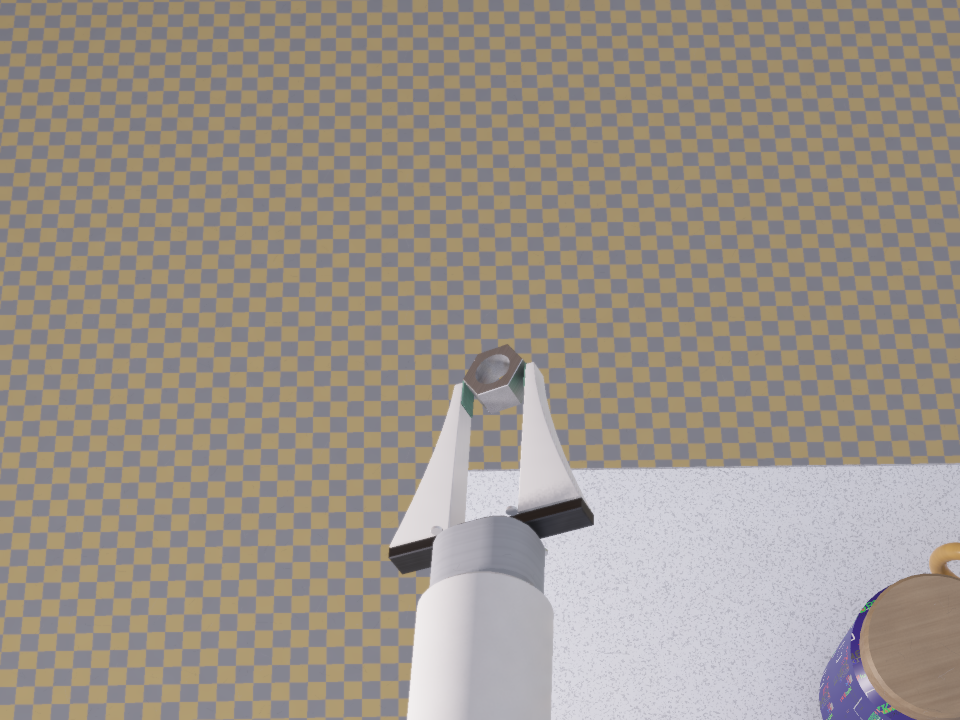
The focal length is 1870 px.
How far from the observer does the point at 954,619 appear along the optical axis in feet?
3.177

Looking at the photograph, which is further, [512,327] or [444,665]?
[512,327]

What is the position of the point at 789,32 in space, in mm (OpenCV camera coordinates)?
(358, -378, 2163)

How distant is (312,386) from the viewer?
1.959 metres

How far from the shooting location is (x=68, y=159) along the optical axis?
207.5 centimetres

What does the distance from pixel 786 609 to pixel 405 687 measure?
788 millimetres

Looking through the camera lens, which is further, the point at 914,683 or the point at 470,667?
the point at 914,683

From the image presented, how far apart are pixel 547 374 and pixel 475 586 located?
1250 mm

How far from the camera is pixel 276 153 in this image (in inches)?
81.97

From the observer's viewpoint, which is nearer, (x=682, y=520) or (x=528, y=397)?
(x=528, y=397)

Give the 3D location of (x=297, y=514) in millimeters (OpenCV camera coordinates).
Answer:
(-185, 157, 1897)

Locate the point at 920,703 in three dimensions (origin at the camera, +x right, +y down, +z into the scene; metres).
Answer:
(0.223, 0.174, 0.949)

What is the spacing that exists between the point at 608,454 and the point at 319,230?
40.4 centimetres

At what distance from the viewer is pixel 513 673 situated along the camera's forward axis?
2.292 ft

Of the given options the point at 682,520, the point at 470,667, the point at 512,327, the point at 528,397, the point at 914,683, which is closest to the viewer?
the point at 470,667

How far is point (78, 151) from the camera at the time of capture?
6.822 ft

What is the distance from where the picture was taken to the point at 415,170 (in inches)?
81.69

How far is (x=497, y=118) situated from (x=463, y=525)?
139.2 centimetres

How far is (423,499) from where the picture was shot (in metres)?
0.796

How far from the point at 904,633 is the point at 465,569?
32.3 cm

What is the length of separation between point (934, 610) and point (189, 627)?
3.366 ft

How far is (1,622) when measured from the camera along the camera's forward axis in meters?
1.843

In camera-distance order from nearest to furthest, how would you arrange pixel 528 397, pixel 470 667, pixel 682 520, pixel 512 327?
1. pixel 470 667
2. pixel 528 397
3. pixel 682 520
4. pixel 512 327
